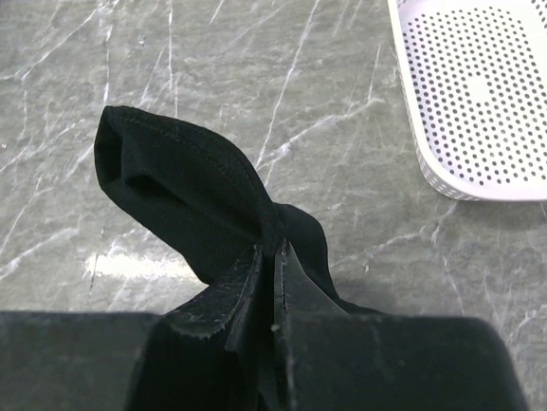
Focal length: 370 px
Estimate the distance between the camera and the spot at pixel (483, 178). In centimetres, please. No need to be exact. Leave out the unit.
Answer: 45
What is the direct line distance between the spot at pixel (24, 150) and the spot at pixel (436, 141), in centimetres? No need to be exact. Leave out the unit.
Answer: 57
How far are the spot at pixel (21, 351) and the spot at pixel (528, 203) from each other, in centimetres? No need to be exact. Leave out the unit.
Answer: 52
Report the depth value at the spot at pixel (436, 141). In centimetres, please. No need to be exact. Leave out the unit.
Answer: 47
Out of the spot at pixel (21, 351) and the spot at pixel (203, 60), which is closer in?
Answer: spot at pixel (21, 351)
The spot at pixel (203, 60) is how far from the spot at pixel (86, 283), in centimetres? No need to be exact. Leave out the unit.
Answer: 35
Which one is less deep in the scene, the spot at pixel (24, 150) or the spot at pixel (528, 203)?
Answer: spot at pixel (528, 203)
